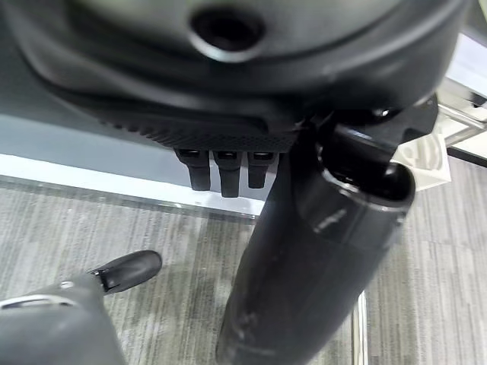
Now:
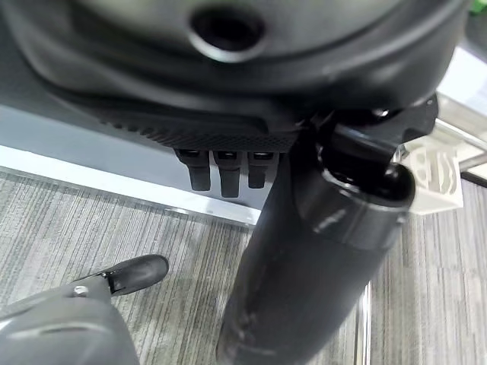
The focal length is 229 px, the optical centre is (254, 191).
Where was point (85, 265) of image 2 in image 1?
[77, 266]
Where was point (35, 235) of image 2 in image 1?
[22, 239]
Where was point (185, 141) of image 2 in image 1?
on the gripper
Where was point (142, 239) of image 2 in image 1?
[133, 236]
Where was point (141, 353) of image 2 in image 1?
[142, 347]
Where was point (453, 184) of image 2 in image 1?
[440, 160]
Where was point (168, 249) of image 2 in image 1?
[160, 243]
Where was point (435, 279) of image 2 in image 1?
[427, 254]
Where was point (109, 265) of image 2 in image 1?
[102, 264]
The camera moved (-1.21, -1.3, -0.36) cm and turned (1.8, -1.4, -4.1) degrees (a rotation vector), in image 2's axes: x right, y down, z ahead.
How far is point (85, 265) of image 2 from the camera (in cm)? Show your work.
Match in image 1: (77, 266)
Lens distortion: small
Without the rotation = (77, 266) rotated by (-1.8, 1.4, 4.1) degrees = (79, 260)
Parallax in x = 79 - 85 = -6 px, too small to triangulate
Depth: about 50.9 cm
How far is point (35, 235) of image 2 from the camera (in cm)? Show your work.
Match in image 1: (22, 239)
Lens distortion: small
Without the rotation = (22, 239) rotated by (-1.8, 1.4, 4.1) degrees = (29, 229)
Parallax in x = 29 - 35 = -6 px, too small to triangulate
Depth: about 49.8 cm
